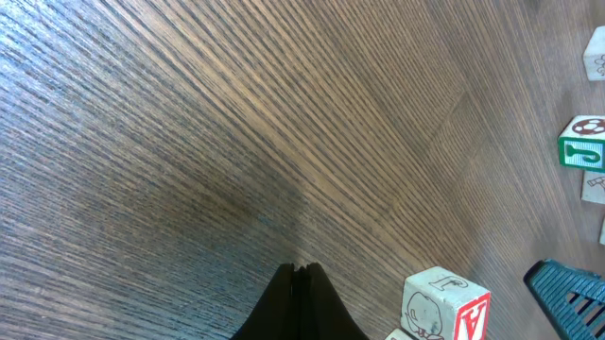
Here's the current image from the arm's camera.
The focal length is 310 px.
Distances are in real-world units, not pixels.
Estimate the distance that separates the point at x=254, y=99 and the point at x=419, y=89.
That's roughly 8.3 centimeters.

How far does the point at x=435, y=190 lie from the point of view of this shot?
That's 16.3 centimeters.

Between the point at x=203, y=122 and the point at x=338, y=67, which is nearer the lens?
Going with the point at x=203, y=122.

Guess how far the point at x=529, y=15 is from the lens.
18.5 centimeters.

